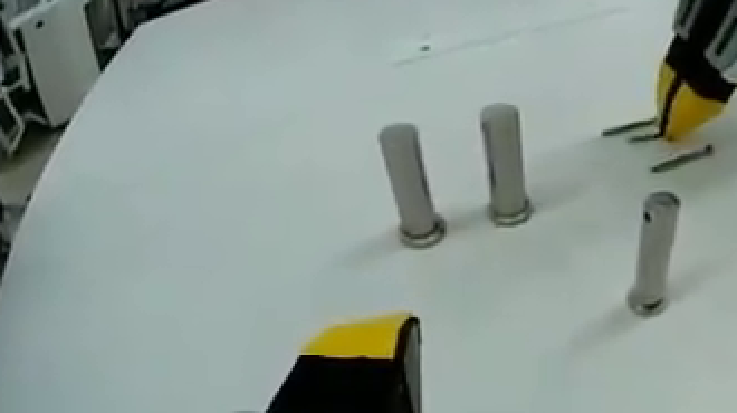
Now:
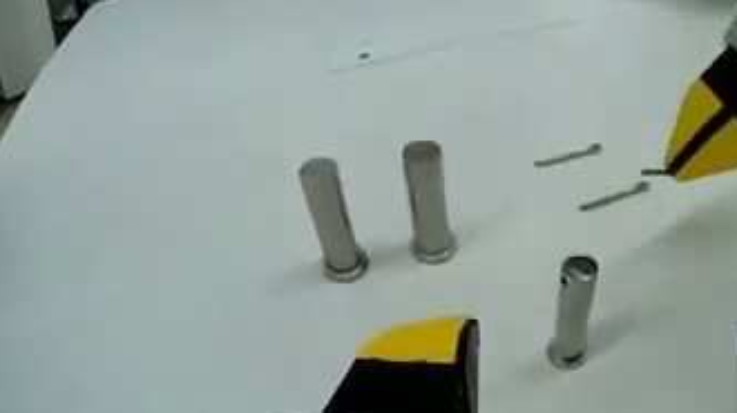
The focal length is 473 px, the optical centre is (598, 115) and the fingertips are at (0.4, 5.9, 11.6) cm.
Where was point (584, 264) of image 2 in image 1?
[665, 200]
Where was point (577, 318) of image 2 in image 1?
[657, 261]
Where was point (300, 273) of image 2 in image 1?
[373, 245]
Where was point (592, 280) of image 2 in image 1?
[674, 218]
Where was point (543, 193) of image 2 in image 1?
[614, 158]
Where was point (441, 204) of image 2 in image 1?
[518, 166]
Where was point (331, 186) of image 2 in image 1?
[411, 151]
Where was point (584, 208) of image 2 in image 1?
[655, 170]
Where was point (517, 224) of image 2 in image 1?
[590, 186]
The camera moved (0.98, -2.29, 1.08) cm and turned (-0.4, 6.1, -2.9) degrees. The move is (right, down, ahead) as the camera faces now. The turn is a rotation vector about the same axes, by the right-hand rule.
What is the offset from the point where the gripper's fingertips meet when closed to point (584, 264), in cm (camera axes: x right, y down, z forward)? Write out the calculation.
In image 1: (665, 200)
Lens distortion: small
Without the rotation = (665, 200) rotated by (0.4, -6.1, 2.9) degrees = (610, 198)
Shift in y = 198 - 264 = -66 px
Pixels from centre = 198 - 115 = 83 px
Depth = (focal length * move down - pixels from centre * move ahead) / shift = (473 * (-2.29) - 83 * 1.08) / (-66) = (-1083.17 - 89.64) / (-66) = -1172.81 / (-66) = 17.8 cm
Right of the camera ~ -0.6 cm
Down from the camera ~ 5.8 cm
From the fingertips = (right, down, depth) - fingertips = (-0.6, 5.8, 17.8) - (0.4, 5.9, 11.6) = (-1.0, -0.1, 6.2) cm
Would closing now pinch that exact spot? no
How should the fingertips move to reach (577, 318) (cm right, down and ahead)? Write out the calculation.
In image 1: (657, 261)
Lens distortion: too large to triangulate
Depth ~ 17.7 cm
Right of the camera ~ -0.9 cm
Down from the camera ~ 8.1 cm
From the fingertips = (right, down, depth) - fingertips = (-0.9, 8.1, 17.7) - (0.4, 5.9, 11.6) = (-1.3, 2.2, 6.1) cm
Would closing now pinch that exact spot? no
